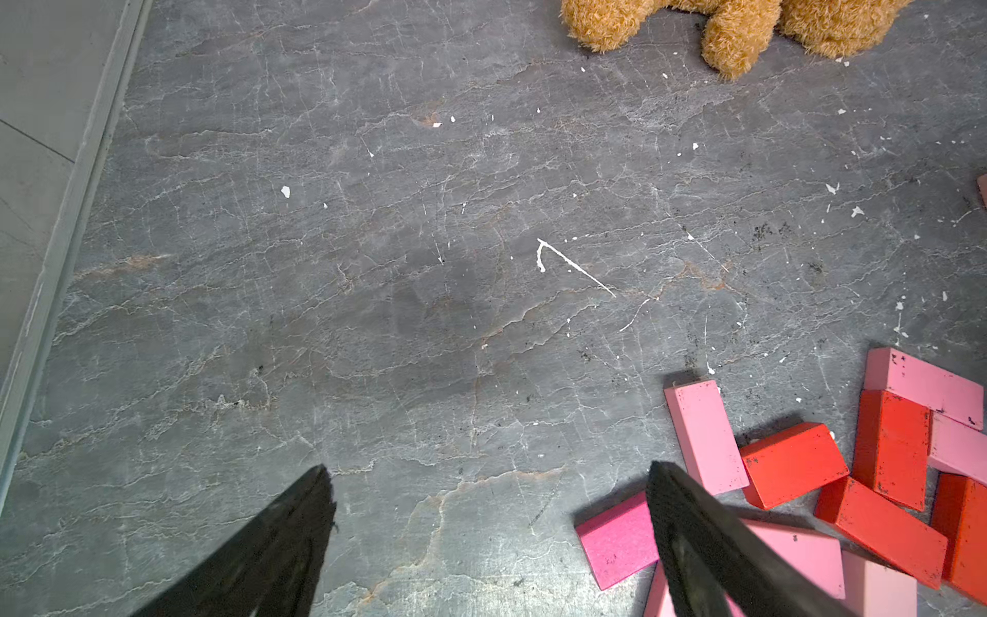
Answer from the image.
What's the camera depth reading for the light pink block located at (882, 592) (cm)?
I'd say 19.1 centimetres.
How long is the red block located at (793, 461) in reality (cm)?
About 5.9 centimetres.
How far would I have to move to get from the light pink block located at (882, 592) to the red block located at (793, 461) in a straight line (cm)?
My estimate is 7.1 centimetres.
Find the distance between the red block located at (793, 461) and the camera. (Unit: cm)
Estimated at 20.8 centimetres.
